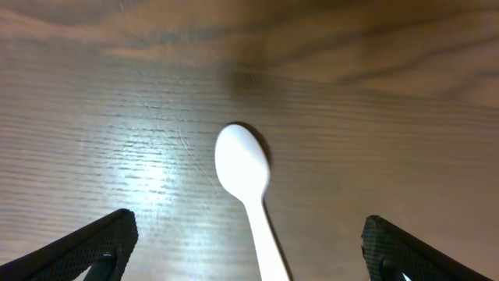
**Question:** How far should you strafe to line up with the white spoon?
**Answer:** 4 millimetres to the left

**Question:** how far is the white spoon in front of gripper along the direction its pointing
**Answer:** about 70 millimetres

